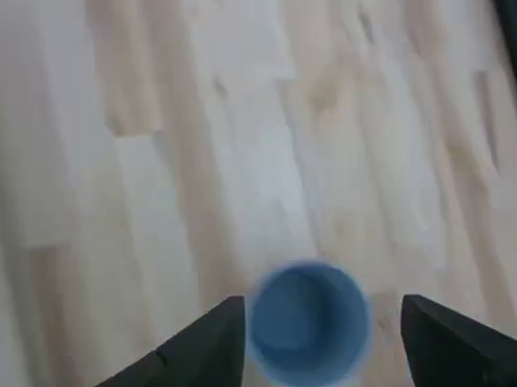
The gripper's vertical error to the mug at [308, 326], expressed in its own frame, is 15.2 cm down.
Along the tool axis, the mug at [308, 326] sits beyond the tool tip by 23.1 cm.
